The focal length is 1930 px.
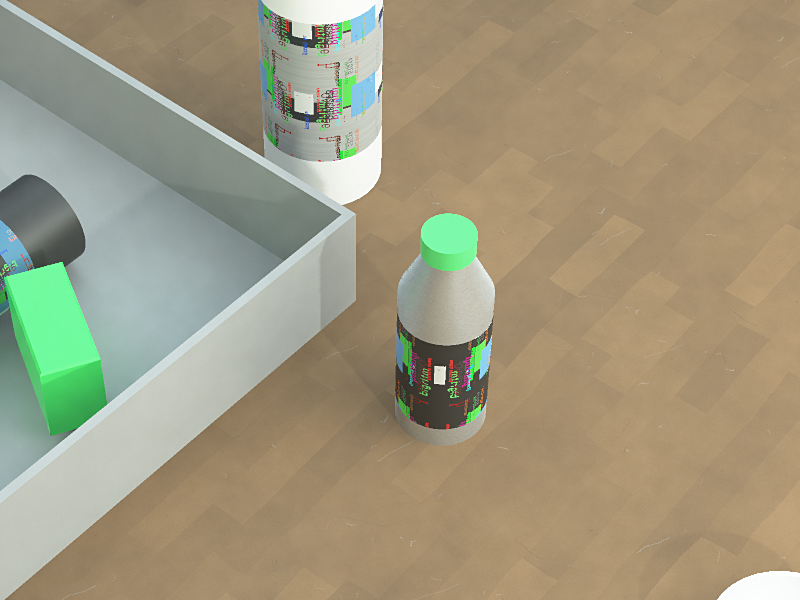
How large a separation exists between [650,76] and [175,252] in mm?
359

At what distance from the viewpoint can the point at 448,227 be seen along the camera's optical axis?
1020 mm

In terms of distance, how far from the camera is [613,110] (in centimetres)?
130.5

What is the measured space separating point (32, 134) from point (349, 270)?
10.24 inches

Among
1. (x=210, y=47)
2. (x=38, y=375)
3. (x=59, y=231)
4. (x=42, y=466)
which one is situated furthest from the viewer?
(x=210, y=47)

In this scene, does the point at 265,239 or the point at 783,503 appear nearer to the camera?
the point at 783,503

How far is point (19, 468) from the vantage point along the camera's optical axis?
1.09 m

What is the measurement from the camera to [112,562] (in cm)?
104.9

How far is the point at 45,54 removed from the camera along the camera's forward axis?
1250 mm

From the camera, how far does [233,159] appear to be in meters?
1.17

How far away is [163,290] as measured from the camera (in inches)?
46.52

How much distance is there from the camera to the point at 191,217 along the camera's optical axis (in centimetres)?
122.5

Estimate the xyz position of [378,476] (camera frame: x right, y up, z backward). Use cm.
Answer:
(-1.2, -10.0, -109.1)

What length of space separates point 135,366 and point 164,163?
15.5 centimetres

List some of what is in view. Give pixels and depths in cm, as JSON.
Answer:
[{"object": "bottle", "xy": [444, 335], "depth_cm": 103.7}]

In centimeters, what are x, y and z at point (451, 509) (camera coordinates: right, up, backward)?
(2.9, -11.7, -107.7)

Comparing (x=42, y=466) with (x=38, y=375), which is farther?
(x=38, y=375)

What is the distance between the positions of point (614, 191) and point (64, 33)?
1.326 ft
